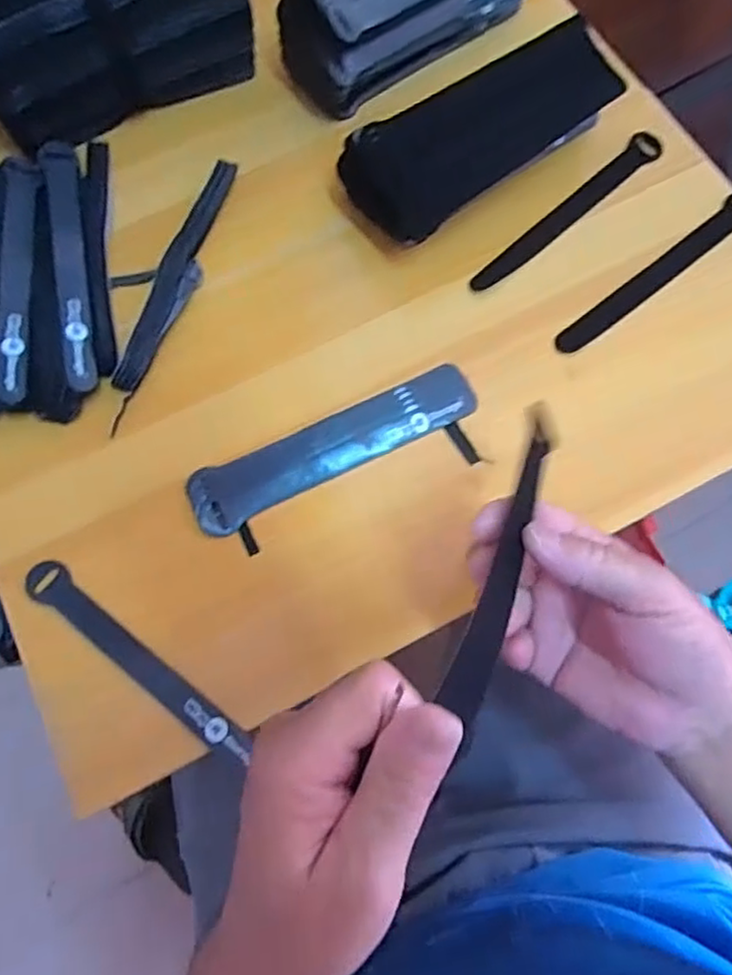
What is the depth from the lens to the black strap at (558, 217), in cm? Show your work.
Edge pixels: (478, 292), (655, 137)
Actual size across the view ≈ 17.8 cm
Size in the image = √((655 - 478)² + (292 - 137)²) = 235 px
Focal length ≈ 670 px
Distance from the camera = focal length × actual size / size in the image = 670 × 17.8 / 235 = 50.7 cm
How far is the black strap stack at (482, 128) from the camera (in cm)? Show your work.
Edge pixels: (355, 208), (598, 50)
Actual size across the view ≈ 21.2 cm
Size in the image = √((598 - 355)² + (208 - 50)²) = 290 px
Distance from the camera = focal length × actual size / size in the image = 670 × 21.2 / 290 = 49.0 cm
